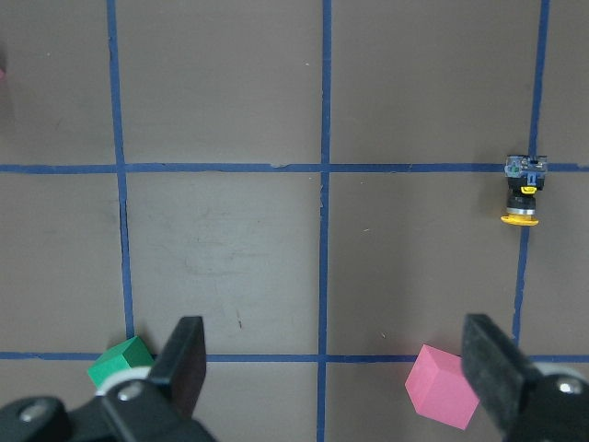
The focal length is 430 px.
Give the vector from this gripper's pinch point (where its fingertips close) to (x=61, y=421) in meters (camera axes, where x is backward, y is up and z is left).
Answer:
(0.065, -0.006, 0.064)

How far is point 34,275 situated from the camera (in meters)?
0.520

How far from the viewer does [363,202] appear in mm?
505

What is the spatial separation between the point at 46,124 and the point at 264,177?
25.6 cm

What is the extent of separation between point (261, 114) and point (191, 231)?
16.0 cm

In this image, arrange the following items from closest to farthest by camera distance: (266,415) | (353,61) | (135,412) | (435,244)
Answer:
(135,412) → (353,61) → (435,244) → (266,415)

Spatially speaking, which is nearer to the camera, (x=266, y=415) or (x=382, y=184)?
(x=382, y=184)

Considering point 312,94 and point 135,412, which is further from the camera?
point 312,94

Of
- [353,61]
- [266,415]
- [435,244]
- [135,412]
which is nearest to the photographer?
[135,412]

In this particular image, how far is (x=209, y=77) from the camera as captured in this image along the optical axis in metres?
0.483

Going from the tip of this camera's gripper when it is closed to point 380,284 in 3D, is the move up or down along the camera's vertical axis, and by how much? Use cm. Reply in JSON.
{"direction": "down", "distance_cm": 4.0}

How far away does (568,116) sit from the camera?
48.9 cm

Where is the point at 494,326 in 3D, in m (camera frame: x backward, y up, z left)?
(-0.133, -0.033, -0.060)

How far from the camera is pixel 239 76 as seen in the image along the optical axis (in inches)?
19.01

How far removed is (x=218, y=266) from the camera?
20.39 inches

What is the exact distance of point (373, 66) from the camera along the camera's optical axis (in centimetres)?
48.0

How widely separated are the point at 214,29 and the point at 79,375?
45.0 centimetres

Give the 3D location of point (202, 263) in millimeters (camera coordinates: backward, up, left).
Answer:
(-517, -53, 119)

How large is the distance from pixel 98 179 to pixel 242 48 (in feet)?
0.734

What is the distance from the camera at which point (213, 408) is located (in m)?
0.547

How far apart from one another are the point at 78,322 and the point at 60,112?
0.252m

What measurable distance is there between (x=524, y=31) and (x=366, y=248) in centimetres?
29.7

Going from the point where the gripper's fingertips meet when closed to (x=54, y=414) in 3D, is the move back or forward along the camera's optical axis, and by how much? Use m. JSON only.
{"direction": "back", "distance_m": 0.066}

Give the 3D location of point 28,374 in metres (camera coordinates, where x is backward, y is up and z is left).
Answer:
(-0.540, -0.195, 0.344)

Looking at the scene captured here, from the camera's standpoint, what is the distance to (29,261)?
0.518 m

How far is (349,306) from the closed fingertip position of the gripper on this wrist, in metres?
0.374

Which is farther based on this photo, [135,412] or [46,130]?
[46,130]
